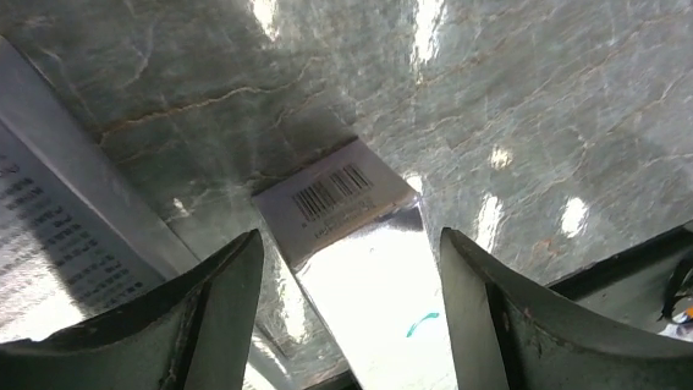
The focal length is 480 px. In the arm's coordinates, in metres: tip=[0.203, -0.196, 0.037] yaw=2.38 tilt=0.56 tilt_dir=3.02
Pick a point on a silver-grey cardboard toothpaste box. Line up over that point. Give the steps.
Silver-grey cardboard toothpaste box: pixel (367, 316)
Going straight down, the gripper lands at: (349, 242)
Offset right in the image ≈ 0.002 m
Offset up in the image ≈ -0.025 m
Image right, in the arm's axes = (cos(yaw), sin(yaw)) = (cos(2.38), sin(2.38)) = (-0.724, 0.690)
Image up, in the arm's axes = (-sin(yaw), cos(yaw)) = (-0.690, -0.724)
Move = offset right · image right + offset up · image up = 0.002 · (-0.724, 0.690) + (-0.025) · (-0.690, -0.724) = (0.016, 0.019) m
Goal = tip + move = (0.203, -0.196) + (0.016, 0.019) = (0.219, -0.177) m
Length of the move = √(0.016² + 0.019²) = 0.025 m
Already lined up (within 0.02 m)? 0.025 ≥ 0.02, so no
